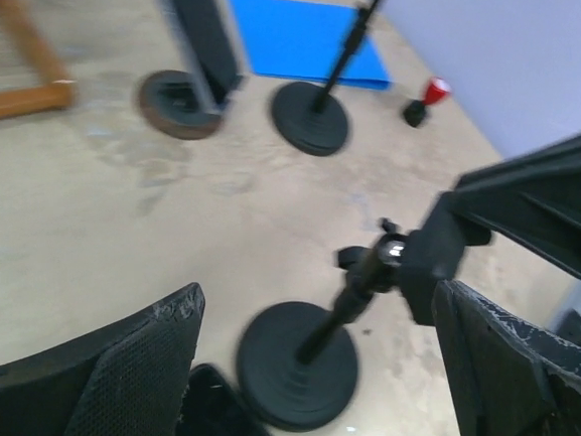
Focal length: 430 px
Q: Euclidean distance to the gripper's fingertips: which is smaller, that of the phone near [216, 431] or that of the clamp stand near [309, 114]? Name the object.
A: the phone
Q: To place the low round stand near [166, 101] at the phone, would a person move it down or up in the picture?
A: down
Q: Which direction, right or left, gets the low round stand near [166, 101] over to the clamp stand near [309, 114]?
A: right
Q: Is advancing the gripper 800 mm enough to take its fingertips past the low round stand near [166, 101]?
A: yep
